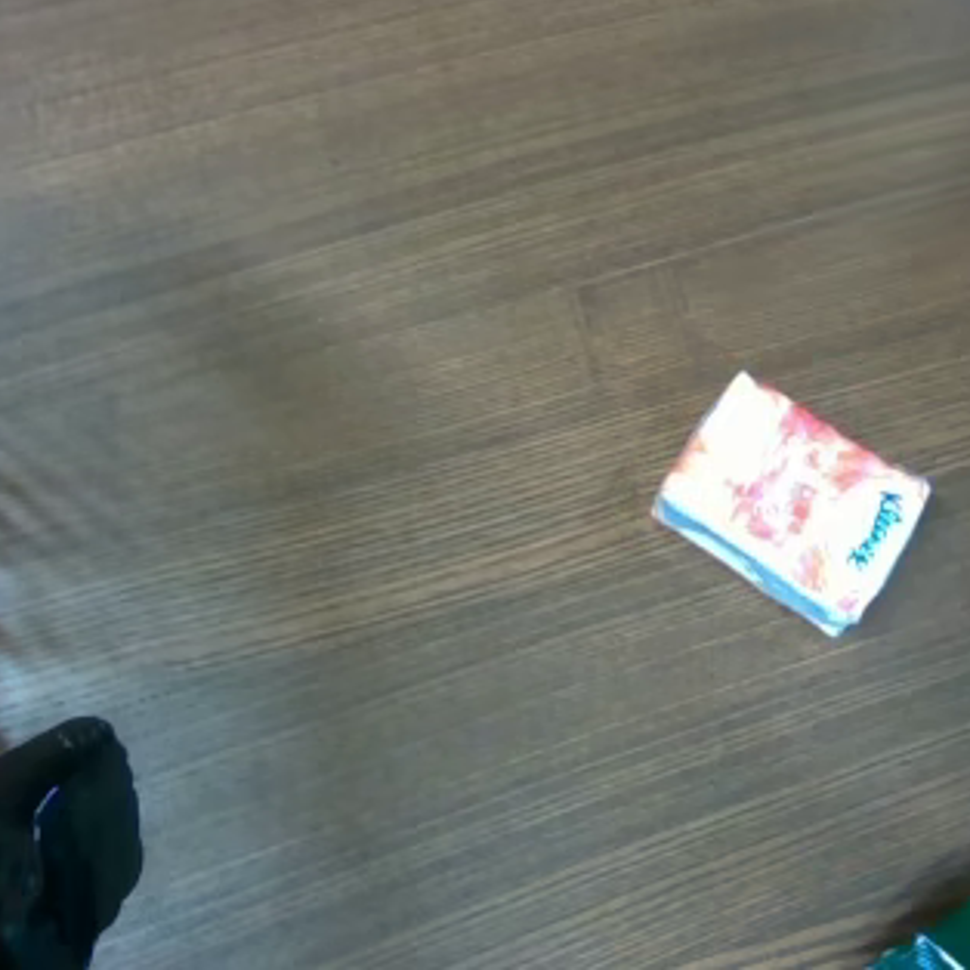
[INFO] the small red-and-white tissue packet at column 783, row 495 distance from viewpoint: 0.316 meters
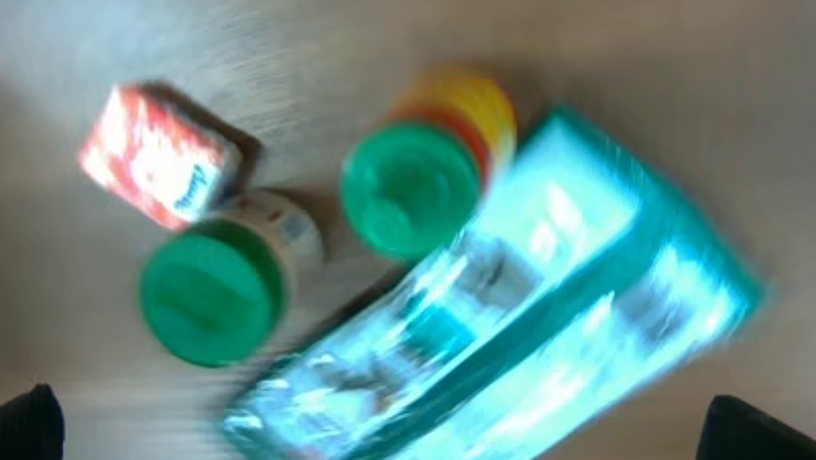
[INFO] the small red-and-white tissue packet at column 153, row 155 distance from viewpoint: 0.350 meters
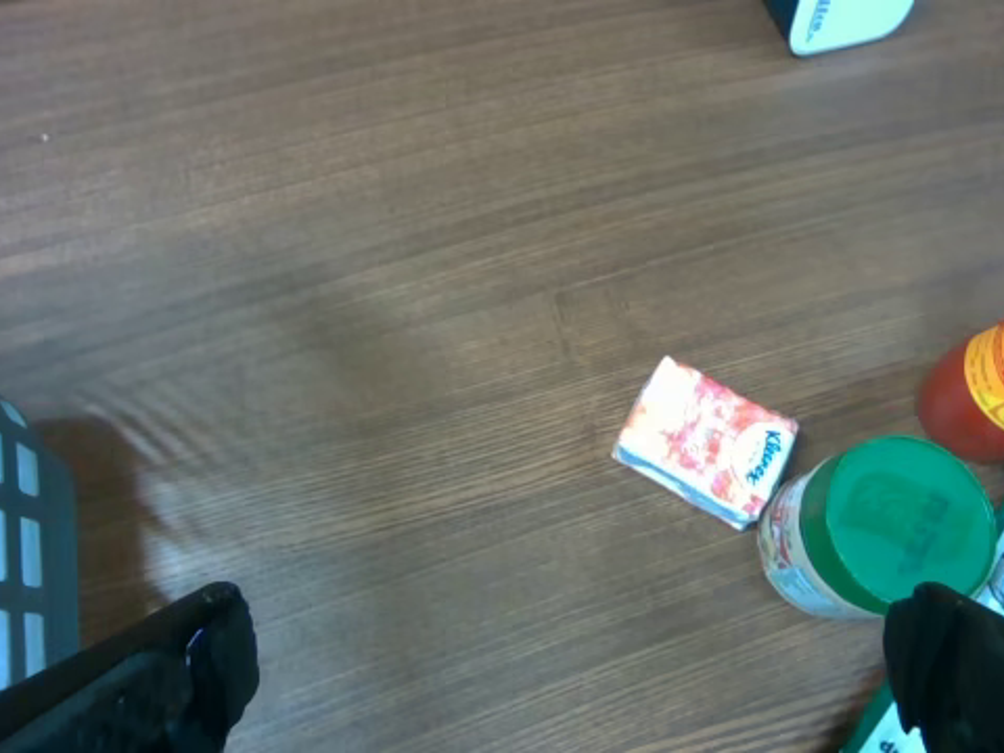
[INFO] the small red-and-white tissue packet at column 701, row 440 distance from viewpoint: 0.316 meters
